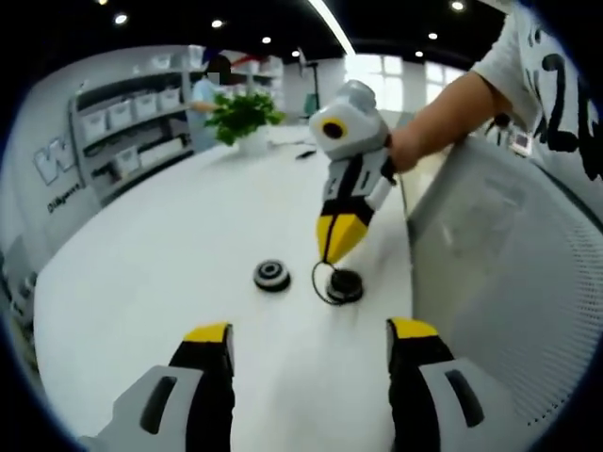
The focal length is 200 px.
### i need the depth for the point at <379, 216>
No need to be exact.
349 millimeters or so.

### i need the depth for the point at <344, 114>
No need to be exact.
175 millimeters or so.

### i need the depth for the point at <152, 152>
No need to be exact.
1722 millimeters or so.

### i need the depth for the point at <394, 207>
No need to be exact.
374 millimeters or so.

### i need the depth for the point at <257, 372>
No need to be exact.
148 millimeters or so.

